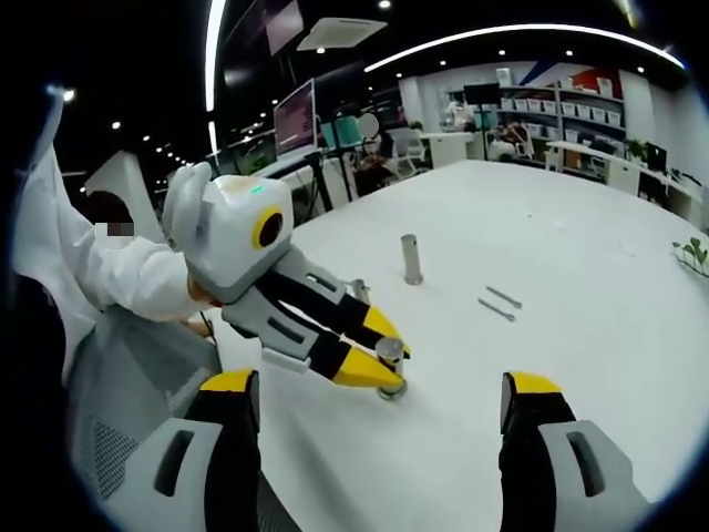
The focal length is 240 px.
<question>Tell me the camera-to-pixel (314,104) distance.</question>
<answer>roughly 22.1 inches</answer>
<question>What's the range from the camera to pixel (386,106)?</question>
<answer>roughly 185.6 inches</answer>
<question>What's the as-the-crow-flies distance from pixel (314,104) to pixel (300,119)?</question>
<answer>roughly 3.8 inches</answer>
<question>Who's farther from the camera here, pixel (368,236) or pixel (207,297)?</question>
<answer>pixel (368,236)</answer>
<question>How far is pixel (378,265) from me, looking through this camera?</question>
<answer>roughly 14.5 inches</answer>
